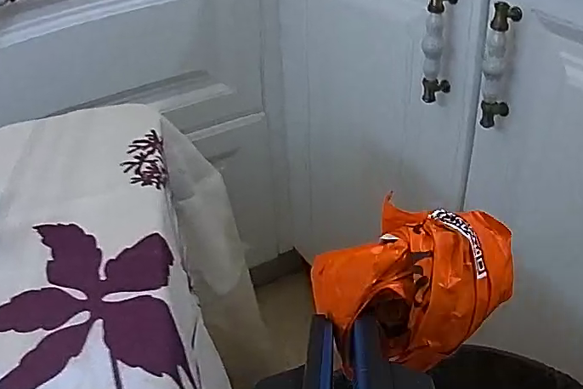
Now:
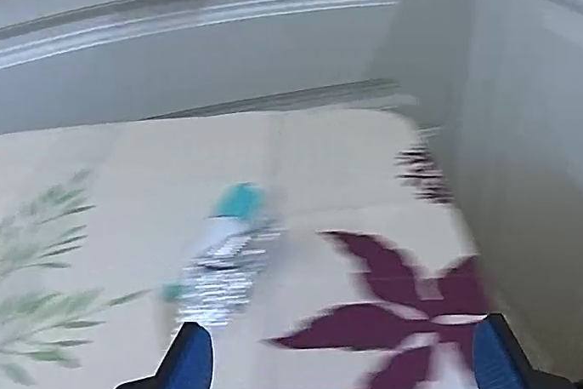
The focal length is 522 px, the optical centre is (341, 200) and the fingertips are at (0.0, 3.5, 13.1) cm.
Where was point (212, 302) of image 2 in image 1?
out of view
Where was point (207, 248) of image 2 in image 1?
out of view
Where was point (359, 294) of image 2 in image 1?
[45, 279]
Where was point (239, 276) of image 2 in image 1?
out of view
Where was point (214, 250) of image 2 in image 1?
out of view
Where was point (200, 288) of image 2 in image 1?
out of view
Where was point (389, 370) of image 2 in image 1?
[46, 348]
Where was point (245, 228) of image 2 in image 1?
out of view
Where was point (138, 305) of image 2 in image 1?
out of view
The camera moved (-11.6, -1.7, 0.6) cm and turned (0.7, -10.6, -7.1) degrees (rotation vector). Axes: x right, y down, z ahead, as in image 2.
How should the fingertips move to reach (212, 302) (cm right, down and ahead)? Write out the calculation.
Match in image 1: out of view, so can't triangulate
Depth: about 22.5 cm
Right of the camera: about -5.7 cm
Down from the camera: about 4.6 cm
Offset = (right, down, depth) - fingertips = (-5.7, 4.6, 22.5) - (0.0, 3.5, 13.1) = (-5.7, 1.1, 9.4) cm
Between the fingers? no
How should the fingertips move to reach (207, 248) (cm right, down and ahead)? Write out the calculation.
Match in image 1: out of view, so can't triangulate
Depth: about 25.9 cm
Right of the camera: about -6.8 cm
Down from the camera: about 2.4 cm
Offset = (right, down, depth) - fingertips = (-6.8, 2.4, 25.9) - (0.0, 3.5, 13.1) = (-6.8, -1.1, 12.8) cm
Between the fingers? no
